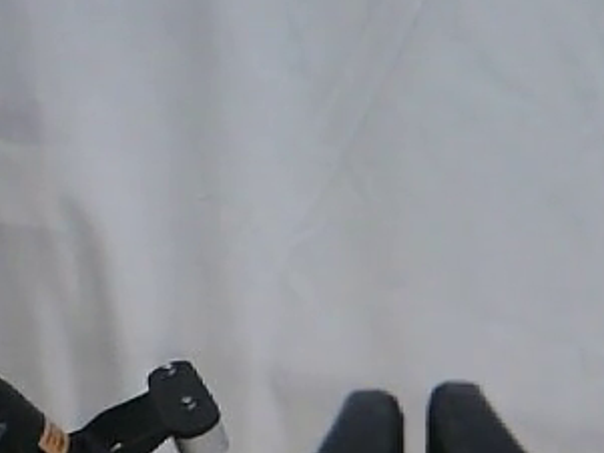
In camera coordinates, the white backdrop cloth near (538, 89) has a depth of 687 mm.
Of the point at (344, 103) and the point at (508, 451), the one sitting further away is the point at (344, 103).
As the crow flies, the point at (201, 187) to the white backdrop cloth near (538, 89) is 283 mm.
Measured point to point, the point at (65, 337) and the point at (344, 103) are 344 mm apart.
Comparing how far the point at (65, 337) and the point at (241, 25) are from the camera, the farther is the point at (65, 337).
In this image, the depth of the point at (155, 169) is roughly 817 mm.
Measured in 3D, the distance from the point at (129, 259) to the point at (155, 169) is 86 mm.
